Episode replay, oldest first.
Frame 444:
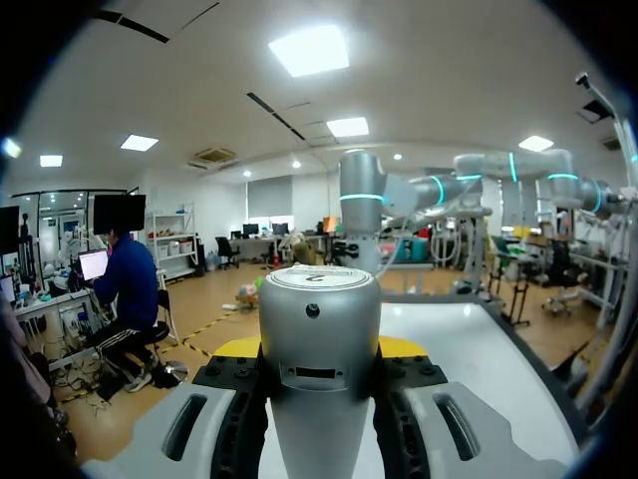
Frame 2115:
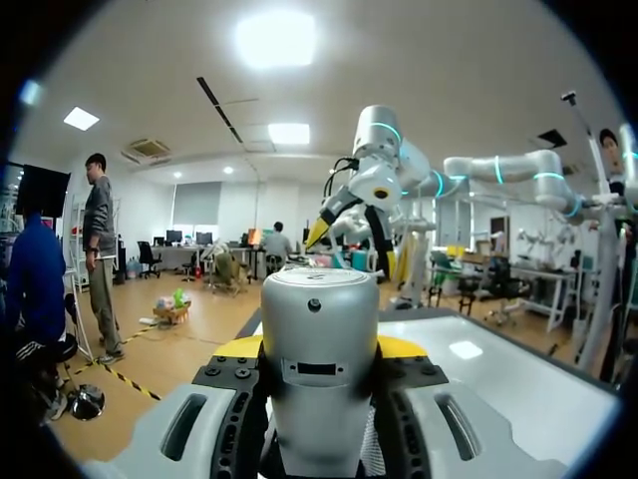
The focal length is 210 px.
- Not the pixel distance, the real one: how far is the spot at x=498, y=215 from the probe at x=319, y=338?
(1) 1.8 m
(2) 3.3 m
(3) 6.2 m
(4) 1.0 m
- (3)
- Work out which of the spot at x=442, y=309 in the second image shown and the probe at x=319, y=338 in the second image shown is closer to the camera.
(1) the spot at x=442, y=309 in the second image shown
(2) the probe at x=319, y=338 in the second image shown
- (2)
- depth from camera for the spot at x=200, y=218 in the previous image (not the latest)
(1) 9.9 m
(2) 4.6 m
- (2)
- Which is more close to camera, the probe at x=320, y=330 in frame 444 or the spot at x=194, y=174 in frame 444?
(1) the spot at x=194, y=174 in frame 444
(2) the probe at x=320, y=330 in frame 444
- (2)
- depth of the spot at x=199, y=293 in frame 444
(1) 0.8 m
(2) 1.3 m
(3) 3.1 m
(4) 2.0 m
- (3)
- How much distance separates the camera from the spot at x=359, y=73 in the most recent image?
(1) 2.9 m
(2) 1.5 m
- (2)
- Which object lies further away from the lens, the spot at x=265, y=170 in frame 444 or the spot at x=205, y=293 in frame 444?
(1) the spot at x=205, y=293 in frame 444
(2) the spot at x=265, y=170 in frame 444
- (2)
